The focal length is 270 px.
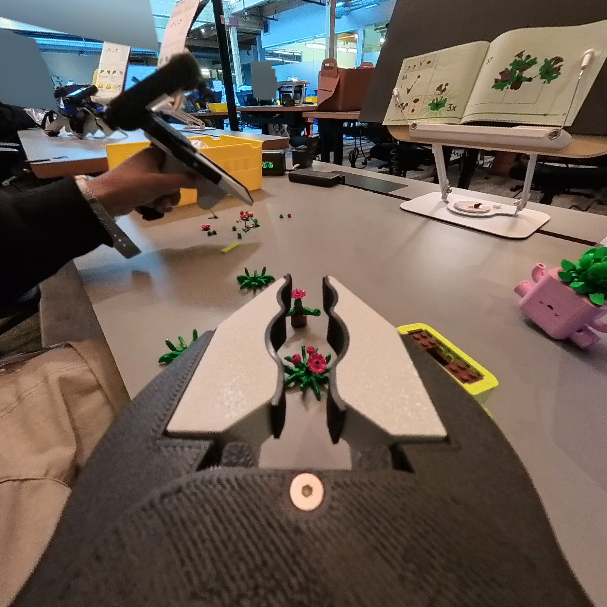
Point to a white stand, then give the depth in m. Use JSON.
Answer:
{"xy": [476, 216], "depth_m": 0.486}

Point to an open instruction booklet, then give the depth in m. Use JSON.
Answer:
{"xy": [504, 78], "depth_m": 0.358}

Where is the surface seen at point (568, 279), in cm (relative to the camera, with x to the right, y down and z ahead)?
(22.1, -2.0, 22.3)

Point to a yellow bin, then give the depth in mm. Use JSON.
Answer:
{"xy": [230, 159], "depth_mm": 591}

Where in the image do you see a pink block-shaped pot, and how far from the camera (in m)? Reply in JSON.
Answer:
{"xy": [554, 308], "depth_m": 0.235}

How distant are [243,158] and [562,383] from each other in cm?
64.5

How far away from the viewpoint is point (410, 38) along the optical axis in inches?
17.95

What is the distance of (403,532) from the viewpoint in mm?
45

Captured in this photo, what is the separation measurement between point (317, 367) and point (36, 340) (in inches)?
61.70

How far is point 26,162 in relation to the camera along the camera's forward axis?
65.2 centimetres

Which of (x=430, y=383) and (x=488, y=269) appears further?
(x=488, y=269)

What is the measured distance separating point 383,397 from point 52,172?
914 mm

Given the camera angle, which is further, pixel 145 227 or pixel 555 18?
pixel 145 227

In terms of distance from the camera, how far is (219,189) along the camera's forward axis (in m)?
0.390

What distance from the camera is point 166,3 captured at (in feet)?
15.500

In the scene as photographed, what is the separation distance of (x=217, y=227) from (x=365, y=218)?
0.268m

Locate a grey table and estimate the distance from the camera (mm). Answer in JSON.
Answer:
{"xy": [388, 259], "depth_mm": 378}

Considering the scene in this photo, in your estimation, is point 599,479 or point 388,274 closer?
point 599,479

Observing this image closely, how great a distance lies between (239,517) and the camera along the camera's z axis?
0.154 feet

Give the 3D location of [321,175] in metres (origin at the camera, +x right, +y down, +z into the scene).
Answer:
(0.047, -0.327, 0.695)

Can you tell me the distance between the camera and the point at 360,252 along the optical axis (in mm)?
394

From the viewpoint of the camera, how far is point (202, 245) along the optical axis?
16.86 inches
